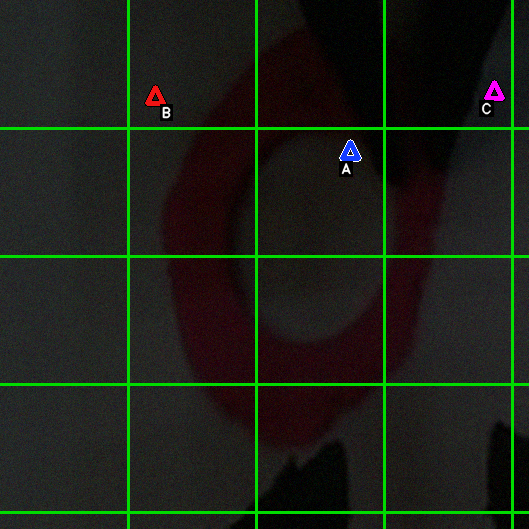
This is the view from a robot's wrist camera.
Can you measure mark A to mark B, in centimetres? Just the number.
7.1
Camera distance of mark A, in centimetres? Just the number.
23.6
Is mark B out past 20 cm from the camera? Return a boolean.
true
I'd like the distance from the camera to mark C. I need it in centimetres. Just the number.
22.8
